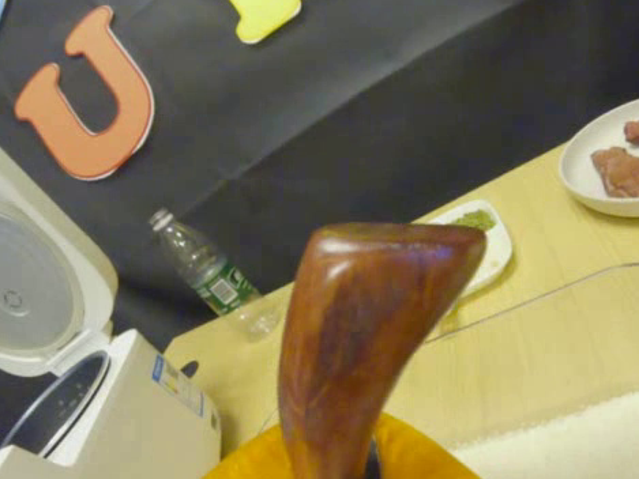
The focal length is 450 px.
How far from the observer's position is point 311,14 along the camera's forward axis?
55.5 centimetres

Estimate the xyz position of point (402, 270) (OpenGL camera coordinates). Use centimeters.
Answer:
(1.4, -0.6, -7.4)

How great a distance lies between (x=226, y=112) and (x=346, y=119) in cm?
19.0

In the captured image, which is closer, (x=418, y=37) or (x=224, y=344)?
(x=418, y=37)

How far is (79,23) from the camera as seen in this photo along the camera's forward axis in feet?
1.955

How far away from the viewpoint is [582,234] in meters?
0.337

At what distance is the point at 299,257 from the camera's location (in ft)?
2.366

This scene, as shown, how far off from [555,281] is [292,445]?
30.1 centimetres

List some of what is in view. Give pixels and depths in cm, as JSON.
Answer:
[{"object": "cooker", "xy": [94, 452], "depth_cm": 20.8}, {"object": "spoon", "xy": [361, 343], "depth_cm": 7.8}]

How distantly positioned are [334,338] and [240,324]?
1.641ft

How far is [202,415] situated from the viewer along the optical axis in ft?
1.078

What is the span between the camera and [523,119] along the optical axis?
0.553 m

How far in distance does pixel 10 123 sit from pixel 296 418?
86.2 centimetres

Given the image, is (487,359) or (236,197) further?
(236,197)

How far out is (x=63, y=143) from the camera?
670 mm

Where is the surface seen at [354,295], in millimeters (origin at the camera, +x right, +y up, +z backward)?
(6, -11, -75)

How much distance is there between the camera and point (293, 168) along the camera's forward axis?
65.8cm

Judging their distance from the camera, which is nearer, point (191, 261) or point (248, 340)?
point (191, 261)
